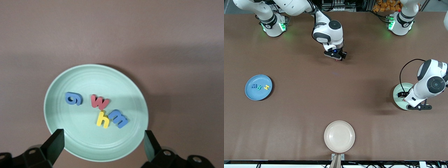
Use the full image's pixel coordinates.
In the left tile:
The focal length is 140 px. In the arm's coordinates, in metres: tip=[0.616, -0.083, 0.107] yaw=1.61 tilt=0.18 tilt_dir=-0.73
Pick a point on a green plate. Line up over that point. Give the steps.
Green plate: at (91, 75)
Spot straight below the gripper: (114, 105)
Gap right in the image ≈ -0.041 m
Gap up in the image ≈ 0.062 m
Image right, in the arm's axes = (cos(yaw), sin(yaw)) = (cos(1.61), sin(1.61)) = (-0.039, 0.999)
Image up, in the arm's axes = (-sin(yaw), cos(yaw)) = (-0.999, -0.039)
Move = gap right × image right + gap up × image up = -0.041 × (-0.039, 0.999) + 0.062 × (-0.999, -0.039) = (-0.060, -0.043) m
Goal = tip + move = (0.616, -0.083) + (-0.060, -0.043) = (0.556, -0.126) m
Length of the move = √((-0.060)² + (-0.043)²) = 0.074 m
Lined up already (within 0.02 m)? 0.074 ≥ 0.02, so no
